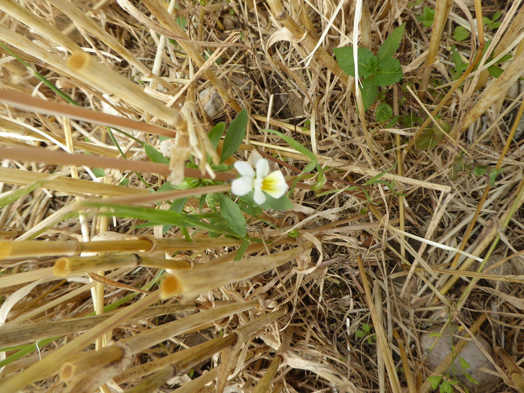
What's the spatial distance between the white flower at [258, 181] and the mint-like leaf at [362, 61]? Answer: 11.3 cm
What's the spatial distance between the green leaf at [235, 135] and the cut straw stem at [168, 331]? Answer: 7.5 cm
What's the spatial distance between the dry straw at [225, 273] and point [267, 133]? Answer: 15.0 cm
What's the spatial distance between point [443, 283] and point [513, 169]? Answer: 7.6 cm
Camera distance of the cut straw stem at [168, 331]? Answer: 13.8 cm
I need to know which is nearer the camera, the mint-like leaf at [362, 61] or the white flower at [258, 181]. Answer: the white flower
